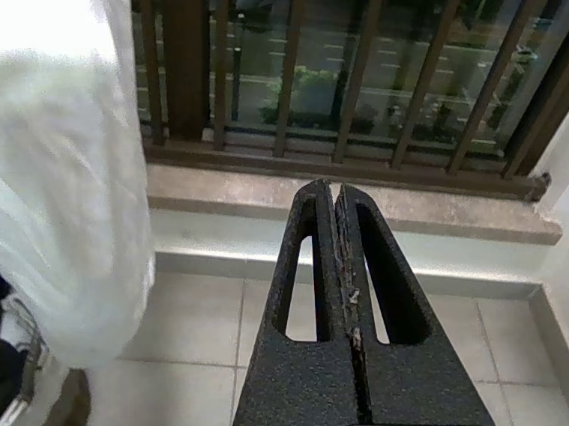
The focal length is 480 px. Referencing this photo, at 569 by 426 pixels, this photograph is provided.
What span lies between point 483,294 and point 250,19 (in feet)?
2.793

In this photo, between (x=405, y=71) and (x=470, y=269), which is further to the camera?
(x=470, y=269)

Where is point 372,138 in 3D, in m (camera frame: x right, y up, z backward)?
(0.194, 0.161, -1.051)

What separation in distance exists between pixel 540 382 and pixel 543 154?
50.7 centimetres

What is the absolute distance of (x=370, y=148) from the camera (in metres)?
1.061

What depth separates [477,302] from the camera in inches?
47.23

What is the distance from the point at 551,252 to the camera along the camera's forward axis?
3.586ft

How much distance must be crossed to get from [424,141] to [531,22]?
0.300 meters

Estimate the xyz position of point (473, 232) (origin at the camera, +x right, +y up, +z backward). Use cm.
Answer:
(40.1, -4.2, -101.4)

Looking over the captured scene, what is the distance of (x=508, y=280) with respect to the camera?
116.3cm

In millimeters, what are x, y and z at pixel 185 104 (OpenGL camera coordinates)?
(-196, 216, -970)

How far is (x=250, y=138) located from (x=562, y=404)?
887 mm

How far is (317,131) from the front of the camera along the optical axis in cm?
102.7

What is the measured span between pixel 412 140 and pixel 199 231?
20.23 inches

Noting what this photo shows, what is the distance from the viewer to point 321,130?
40.48 inches

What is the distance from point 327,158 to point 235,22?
33.6 centimetres

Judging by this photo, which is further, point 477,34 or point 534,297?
point 534,297

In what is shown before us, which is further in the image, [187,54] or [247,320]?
[247,320]

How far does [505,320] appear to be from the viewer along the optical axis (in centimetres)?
116.7

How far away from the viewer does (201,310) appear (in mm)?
1125

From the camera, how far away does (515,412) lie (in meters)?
1.012
